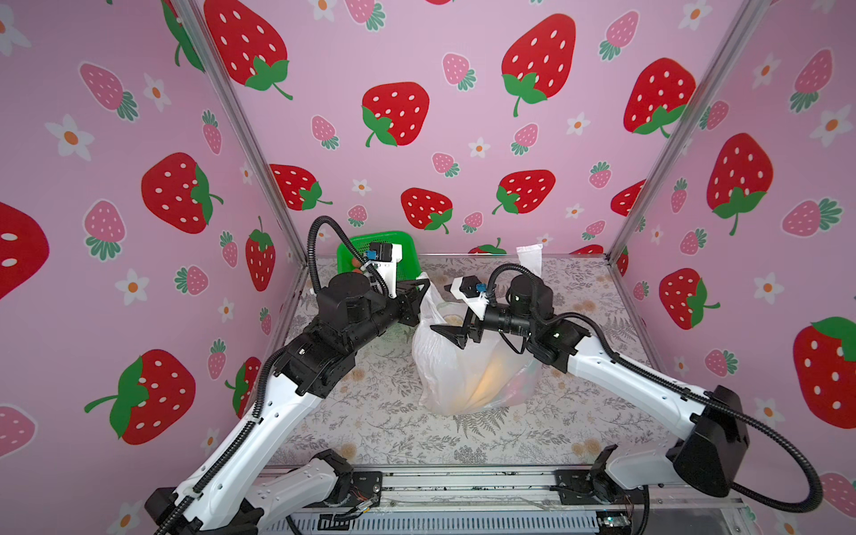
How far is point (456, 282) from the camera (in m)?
0.591
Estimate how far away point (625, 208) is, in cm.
112.2
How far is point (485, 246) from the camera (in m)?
1.250
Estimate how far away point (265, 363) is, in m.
0.444
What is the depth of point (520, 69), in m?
0.807
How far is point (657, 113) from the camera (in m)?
0.879
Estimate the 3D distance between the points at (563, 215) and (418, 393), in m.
0.777
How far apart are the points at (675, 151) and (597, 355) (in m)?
0.768
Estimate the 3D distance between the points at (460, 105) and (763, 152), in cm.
68.6
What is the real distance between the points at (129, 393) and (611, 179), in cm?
129.3
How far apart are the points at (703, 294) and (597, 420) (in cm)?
42.5
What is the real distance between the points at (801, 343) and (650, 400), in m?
0.409
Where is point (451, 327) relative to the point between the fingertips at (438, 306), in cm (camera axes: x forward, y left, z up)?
-6.6, -2.6, -3.7
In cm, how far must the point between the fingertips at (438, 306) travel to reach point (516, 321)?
16.9
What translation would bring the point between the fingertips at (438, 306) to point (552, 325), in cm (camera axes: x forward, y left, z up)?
-10.9, -20.3, -2.7
